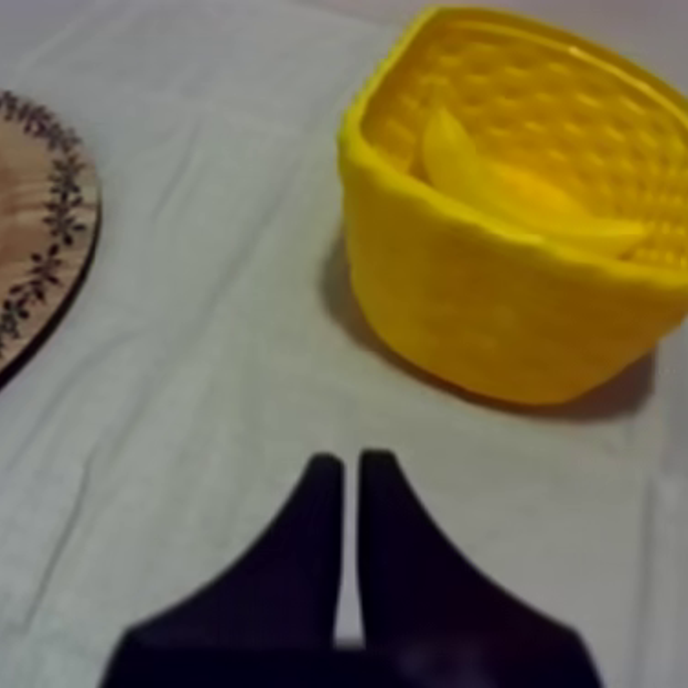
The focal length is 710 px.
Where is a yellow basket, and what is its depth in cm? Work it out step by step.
Location: (522, 315)
Opposite edges: (355, 100), (682, 319)
Span in pixels = √((682 − 355)² + (319 − 100)²) = 394 px
Real span ≈ 16.4 cm
Distance from the camera = focal length × real span ÷ span in pixels = 710 × 16.4 ÷ 394 = 29.6 cm
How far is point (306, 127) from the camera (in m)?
0.456
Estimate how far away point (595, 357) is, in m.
0.299
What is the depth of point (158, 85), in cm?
45.9
